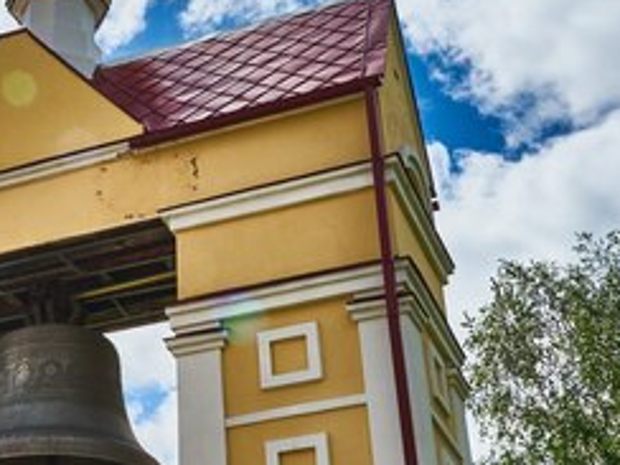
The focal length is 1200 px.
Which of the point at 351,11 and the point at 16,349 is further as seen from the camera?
the point at 351,11

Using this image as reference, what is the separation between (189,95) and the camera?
949 centimetres

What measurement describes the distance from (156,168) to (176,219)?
49cm

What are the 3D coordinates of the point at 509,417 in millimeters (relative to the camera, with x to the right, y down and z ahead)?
(3085, 2907, 19481)

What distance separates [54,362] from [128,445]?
819 millimetres

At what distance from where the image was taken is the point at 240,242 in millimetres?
8426

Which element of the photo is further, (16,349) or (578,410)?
(578,410)

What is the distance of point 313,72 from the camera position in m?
9.15

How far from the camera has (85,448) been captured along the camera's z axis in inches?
301

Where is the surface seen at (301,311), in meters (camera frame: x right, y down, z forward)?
(-0.06, 0.53, 8.11)

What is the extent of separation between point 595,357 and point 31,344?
1194cm

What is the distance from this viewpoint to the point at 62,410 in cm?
791

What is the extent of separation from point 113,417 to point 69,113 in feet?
8.27

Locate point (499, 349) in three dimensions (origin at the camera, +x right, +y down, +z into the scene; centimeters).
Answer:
(301, 188, 2001)

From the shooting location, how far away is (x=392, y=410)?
24.9 feet

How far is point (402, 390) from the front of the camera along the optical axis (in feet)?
24.8

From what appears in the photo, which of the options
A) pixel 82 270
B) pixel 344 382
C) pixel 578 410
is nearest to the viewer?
pixel 344 382

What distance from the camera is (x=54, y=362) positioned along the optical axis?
823 cm

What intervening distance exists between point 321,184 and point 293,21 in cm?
255

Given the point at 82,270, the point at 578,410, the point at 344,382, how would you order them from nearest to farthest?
the point at 344,382 < the point at 82,270 < the point at 578,410

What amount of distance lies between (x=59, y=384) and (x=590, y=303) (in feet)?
42.6

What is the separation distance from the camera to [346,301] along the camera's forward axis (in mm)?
8005
